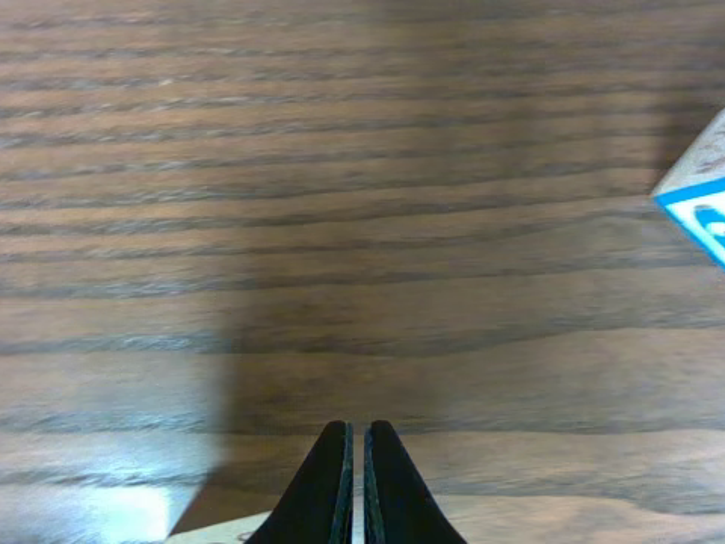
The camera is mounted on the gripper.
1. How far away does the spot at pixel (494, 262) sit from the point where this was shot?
11.6 cm.
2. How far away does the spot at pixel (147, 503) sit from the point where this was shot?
10.7 cm.
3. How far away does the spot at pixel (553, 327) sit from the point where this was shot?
11.7 cm.
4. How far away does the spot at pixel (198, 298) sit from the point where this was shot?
10.9 cm.
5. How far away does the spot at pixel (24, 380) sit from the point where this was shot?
10.4 cm.
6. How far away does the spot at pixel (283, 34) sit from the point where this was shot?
11.2 cm.
